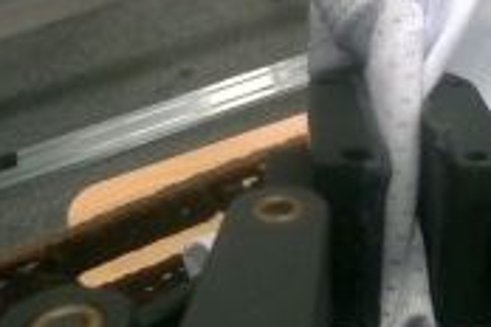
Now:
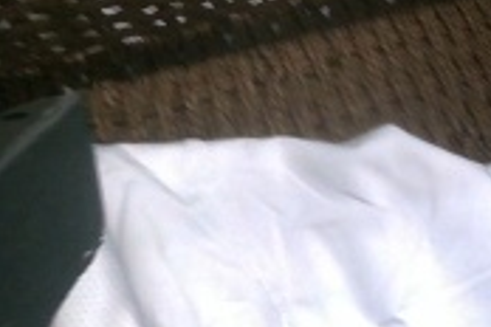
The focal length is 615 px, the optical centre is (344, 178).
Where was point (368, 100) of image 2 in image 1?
out of view
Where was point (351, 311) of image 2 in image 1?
out of view
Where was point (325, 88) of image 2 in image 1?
out of view
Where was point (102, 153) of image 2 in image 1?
out of view
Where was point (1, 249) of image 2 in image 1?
on the gripper
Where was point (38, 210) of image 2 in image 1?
on the gripper
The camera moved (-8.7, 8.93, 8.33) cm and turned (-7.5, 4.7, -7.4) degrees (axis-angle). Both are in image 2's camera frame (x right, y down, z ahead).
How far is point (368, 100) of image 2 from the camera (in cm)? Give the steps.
Match in image 1: out of view, so can't triangulate
Depth by eye: about 26.7 cm
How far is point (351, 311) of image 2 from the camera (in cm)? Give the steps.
Match in image 1: out of view, so can't triangulate
Depth by eye: about 21.2 cm
